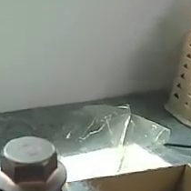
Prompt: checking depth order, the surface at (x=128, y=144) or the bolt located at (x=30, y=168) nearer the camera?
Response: The bolt located at (x=30, y=168).

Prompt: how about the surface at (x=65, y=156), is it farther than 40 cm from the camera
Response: Yes.

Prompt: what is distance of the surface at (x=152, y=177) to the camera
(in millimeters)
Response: 428 mm.

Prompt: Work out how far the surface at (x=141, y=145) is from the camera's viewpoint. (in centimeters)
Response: 56.2 cm.

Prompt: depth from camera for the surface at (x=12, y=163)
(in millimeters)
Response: 109 mm.

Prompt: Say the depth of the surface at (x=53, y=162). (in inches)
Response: 4.4 in.

